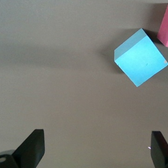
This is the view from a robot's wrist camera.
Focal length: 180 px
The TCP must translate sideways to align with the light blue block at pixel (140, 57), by 5.7 cm right.
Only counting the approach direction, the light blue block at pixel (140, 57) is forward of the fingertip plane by 11.7 cm.
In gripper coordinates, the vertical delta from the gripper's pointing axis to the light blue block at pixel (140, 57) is 7.3 cm up.
